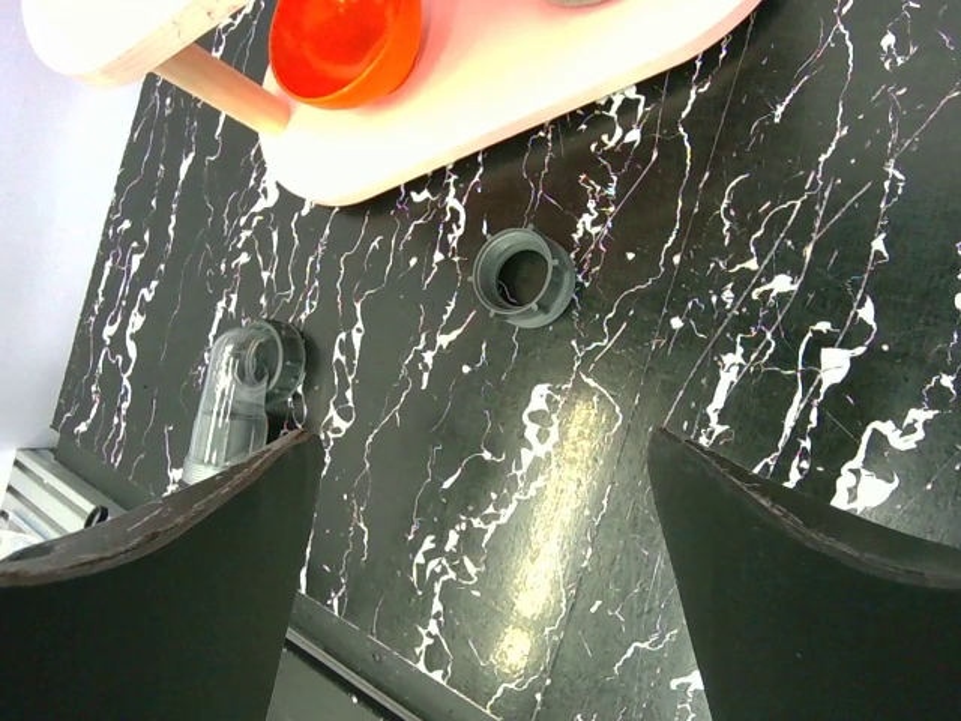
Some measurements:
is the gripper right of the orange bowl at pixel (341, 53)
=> Yes
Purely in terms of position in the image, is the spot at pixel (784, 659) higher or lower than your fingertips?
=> The spot at pixel (784, 659) is lower in the image.
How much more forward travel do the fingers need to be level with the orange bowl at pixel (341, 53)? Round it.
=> For the fingertips to be even with the orange bowl at pixel (341, 53), the arm must advance 0.33 m.
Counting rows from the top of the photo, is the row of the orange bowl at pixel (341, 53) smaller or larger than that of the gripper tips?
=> The row number is smaller for the orange bowl at pixel (341, 53).
